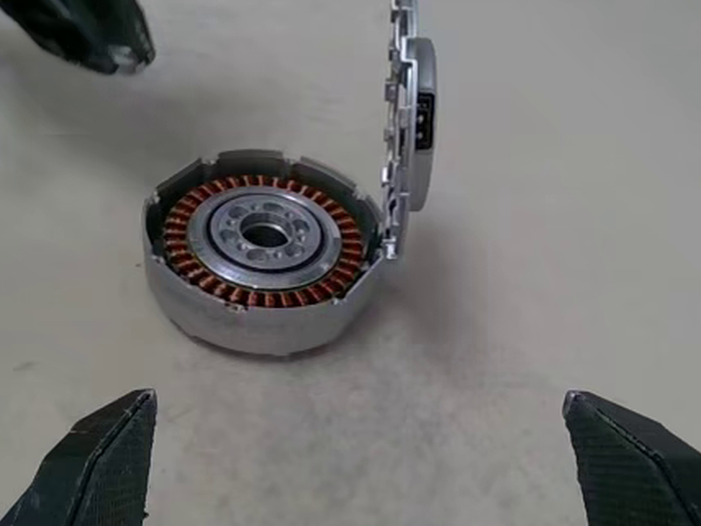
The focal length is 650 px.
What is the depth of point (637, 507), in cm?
8.2
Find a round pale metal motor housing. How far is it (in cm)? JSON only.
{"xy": [266, 248], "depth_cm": 22.2}
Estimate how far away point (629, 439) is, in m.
0.086
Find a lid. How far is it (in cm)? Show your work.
Position in the image: (411, 54)
Endpoints: (389, 115), (435, 116)
Size in pixels = sqrt((435 - 389)**2 + (116 - 115)**2) = 46 px
Physical size ~ 1.3 cm
Depth = focal length * physical size / size in pixels = 650 * 1.3 / 46 = 18.4 cm
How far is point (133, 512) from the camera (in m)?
0.088
